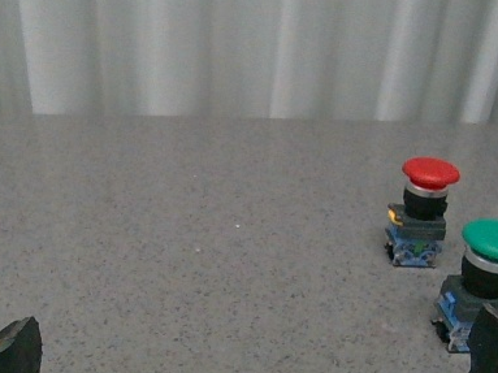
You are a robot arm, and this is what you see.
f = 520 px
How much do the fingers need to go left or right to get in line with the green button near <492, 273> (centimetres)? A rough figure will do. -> Just about 15 cm to the right.
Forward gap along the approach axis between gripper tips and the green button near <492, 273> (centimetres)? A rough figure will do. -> Roughly 16 cm ahead of the tips.
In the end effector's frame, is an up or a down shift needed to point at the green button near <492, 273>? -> Move down.
